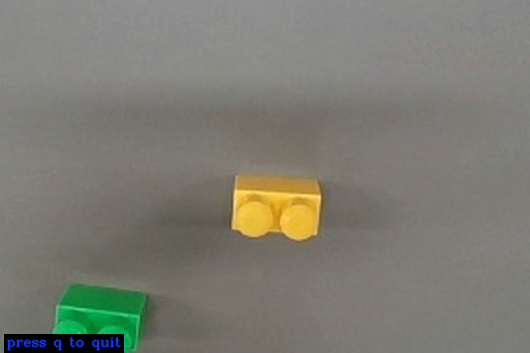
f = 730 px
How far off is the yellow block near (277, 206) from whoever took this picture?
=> 0.514 meters from the camera.
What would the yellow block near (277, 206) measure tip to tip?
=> Maybe 0.063 meters.
